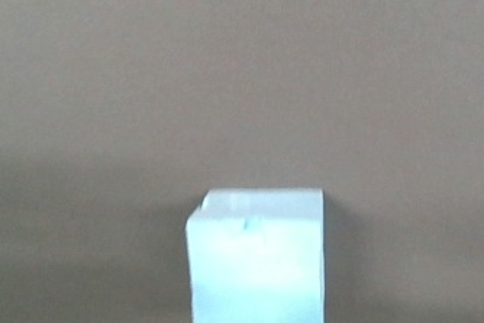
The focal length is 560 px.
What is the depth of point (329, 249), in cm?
30.7
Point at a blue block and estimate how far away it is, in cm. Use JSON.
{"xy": [255, 241], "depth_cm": 24.8}
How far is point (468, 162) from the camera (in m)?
0.295
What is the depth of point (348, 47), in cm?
28.7
